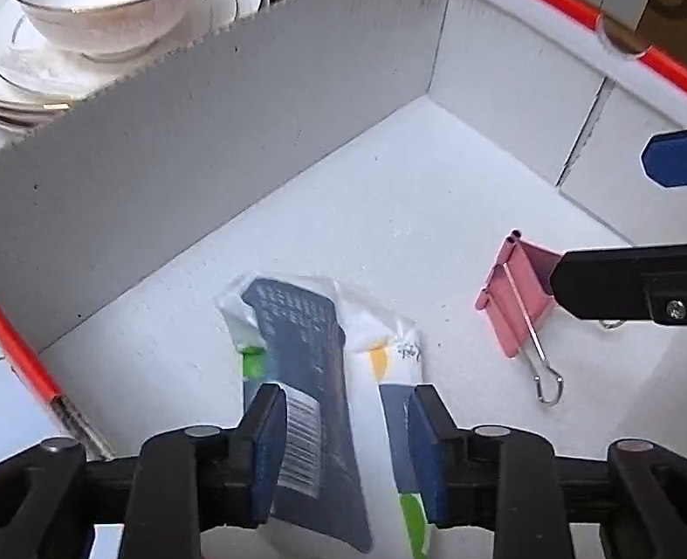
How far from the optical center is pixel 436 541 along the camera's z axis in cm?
23.3

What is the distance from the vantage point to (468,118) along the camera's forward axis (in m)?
0.375

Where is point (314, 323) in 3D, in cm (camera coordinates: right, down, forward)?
(-1.0, 1.5, 22.8)

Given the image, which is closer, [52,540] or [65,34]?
[52,540]

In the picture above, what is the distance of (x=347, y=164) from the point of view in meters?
0.349

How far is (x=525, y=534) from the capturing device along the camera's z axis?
73 mm

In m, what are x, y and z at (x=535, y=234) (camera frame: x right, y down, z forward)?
(0.101, -0.023, 0.336)

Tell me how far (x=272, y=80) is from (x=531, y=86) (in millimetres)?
142

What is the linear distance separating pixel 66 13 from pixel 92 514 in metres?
0.264

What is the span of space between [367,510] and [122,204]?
0.150 m

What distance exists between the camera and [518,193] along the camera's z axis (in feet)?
1.153

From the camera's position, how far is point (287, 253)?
0.312 m

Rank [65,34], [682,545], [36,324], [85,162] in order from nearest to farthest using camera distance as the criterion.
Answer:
[682,545], [85,162], [36,324], [65,34]

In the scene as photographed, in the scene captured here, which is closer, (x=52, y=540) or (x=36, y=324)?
(x=52, y=540)

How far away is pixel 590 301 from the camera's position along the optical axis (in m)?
0.171

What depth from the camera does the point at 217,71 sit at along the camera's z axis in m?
0.247

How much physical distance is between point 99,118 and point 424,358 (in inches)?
6.64

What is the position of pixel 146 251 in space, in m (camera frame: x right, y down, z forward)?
(-0.088, -0.012, 0.283)

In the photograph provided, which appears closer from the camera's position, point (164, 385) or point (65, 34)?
point (164, 385)

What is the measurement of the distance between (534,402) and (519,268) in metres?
0.062

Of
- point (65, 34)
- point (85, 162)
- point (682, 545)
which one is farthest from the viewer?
point (65, 34)

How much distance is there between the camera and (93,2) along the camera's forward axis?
33.4 centimetres

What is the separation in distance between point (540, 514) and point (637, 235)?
29.0 cm
